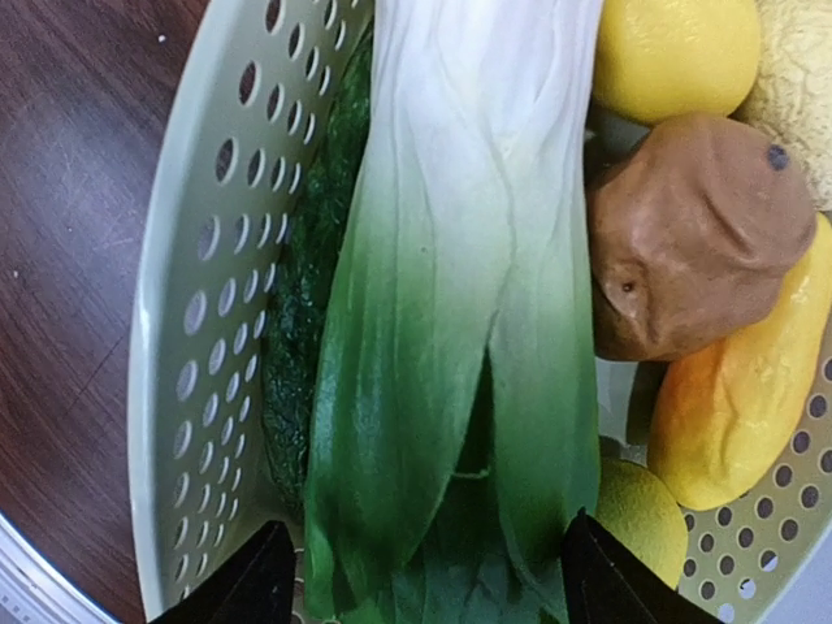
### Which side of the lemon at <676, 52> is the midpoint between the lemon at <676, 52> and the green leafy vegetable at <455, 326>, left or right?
Left.

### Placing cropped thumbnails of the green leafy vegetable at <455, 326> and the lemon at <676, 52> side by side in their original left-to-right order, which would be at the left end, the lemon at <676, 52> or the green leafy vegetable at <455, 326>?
The green leafy vegetable.

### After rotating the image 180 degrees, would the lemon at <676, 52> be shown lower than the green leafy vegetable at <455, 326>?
Yes.

